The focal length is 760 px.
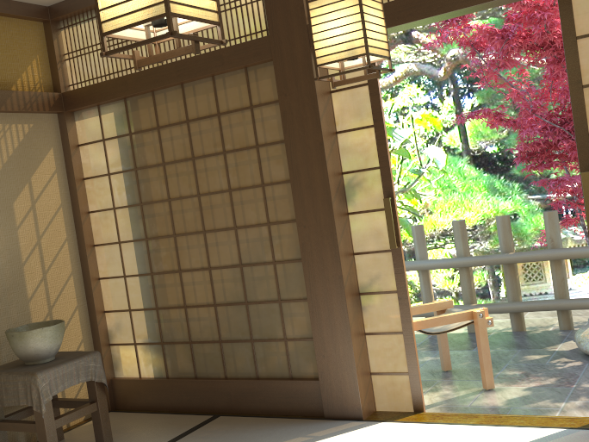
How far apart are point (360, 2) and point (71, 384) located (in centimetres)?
294

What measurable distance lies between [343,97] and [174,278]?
1729mm

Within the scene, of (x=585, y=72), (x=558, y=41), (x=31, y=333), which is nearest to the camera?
(x=585, y=72)

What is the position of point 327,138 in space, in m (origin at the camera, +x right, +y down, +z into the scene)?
(0.20, -0.49, 4.57)

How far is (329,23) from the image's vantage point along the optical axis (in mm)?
2848

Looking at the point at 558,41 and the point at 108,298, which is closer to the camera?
the point at 108,298

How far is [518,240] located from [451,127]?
68.0 inches

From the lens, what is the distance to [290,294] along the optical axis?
4841 millimetres

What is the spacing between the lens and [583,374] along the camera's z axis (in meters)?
5.29

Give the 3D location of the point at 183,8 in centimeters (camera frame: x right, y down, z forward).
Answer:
(-27, -51, 183)

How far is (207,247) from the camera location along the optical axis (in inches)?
201

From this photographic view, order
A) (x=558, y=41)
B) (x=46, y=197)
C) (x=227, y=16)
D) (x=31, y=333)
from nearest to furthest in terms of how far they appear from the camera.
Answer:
(x=31, y=333), (x=227, y=16), (x=46, y=197), (x=558, y=41)

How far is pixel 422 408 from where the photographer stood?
181 inches

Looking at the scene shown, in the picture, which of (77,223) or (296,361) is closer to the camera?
(296,361)

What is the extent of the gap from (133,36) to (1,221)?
3.41m

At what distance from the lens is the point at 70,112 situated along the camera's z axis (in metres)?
5.54

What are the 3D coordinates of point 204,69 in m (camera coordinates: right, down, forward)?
(-0.58, -0.97, 4.87)

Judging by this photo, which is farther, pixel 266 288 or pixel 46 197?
pixel 46 197

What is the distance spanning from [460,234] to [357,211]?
8.60ft

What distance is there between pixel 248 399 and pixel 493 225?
6.12 meters

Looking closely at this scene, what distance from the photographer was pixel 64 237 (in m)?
5.46

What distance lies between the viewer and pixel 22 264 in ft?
16.8

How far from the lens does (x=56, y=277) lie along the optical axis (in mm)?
5353
